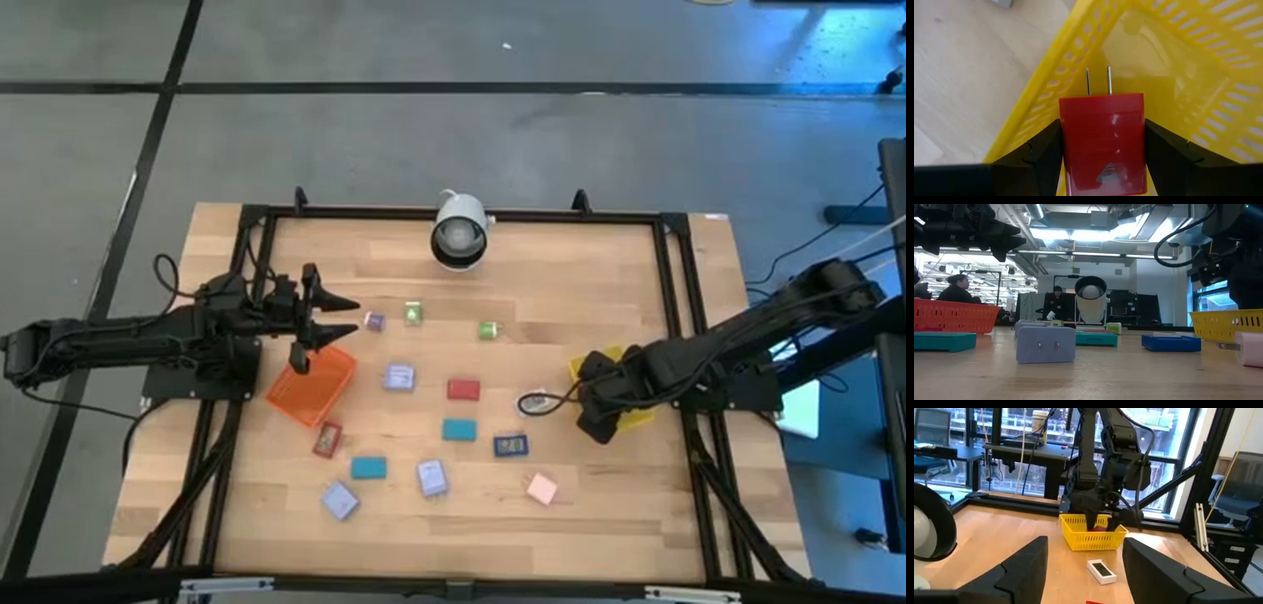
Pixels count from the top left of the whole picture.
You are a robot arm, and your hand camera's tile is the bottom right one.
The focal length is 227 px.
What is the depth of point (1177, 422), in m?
3.298
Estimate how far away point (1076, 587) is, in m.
0.424
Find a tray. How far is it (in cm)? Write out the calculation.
Position in the image: (1091, 539)
Edges: (1062, 532), (1125, 534)
Span in pixels = sqrt((1125 - 1062)**2 + (534 - 532)**2) = 63 px
Actual span ~ 15.3 cm
Distance from the camera = focal length * actual span / span in pixels = 227 * 15.3 / 63 = 55.1 cm
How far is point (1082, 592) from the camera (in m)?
0.413
